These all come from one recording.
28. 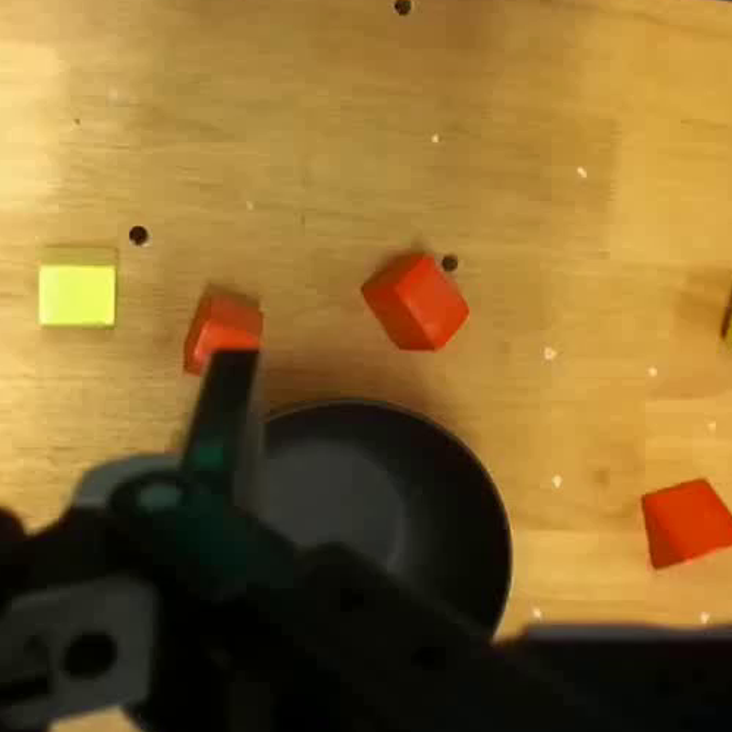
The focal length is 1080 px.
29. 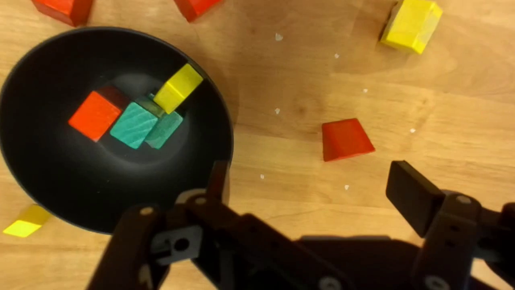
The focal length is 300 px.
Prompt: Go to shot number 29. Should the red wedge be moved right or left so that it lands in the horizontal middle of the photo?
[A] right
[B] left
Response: [B]

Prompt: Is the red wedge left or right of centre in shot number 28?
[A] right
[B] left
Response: [A]

